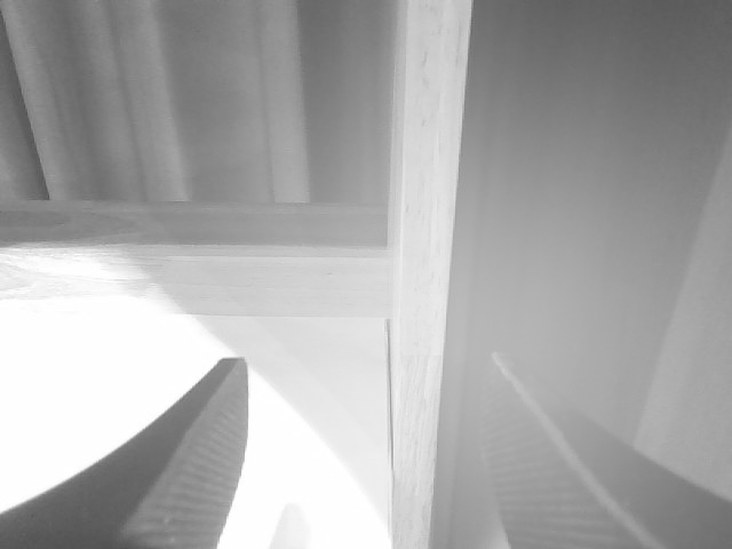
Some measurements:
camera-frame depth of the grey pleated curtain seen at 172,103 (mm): 589
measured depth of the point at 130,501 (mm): 69
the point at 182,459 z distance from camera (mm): 82
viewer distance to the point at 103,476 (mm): 75
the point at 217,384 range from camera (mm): 104
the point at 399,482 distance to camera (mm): 197
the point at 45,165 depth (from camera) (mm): 599
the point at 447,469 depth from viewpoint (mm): 204
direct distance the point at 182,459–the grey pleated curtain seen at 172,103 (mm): 568
